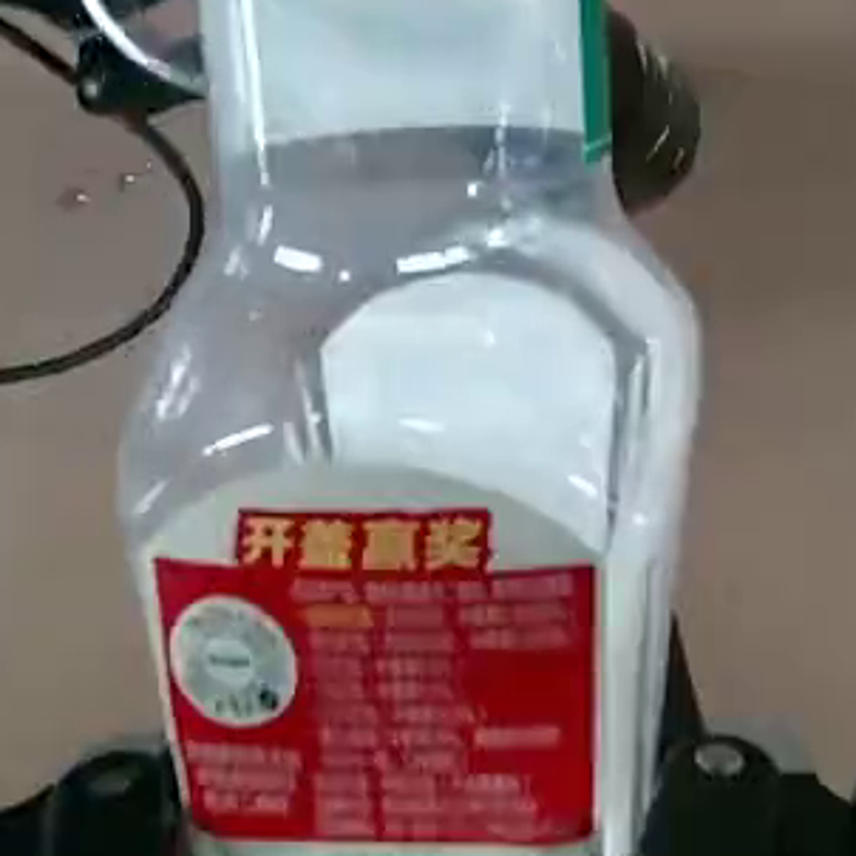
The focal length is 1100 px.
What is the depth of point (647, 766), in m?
0.106
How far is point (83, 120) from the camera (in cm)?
75.3
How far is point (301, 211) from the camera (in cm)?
10.5
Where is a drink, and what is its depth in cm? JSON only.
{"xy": [395, 435], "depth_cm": 9.7}
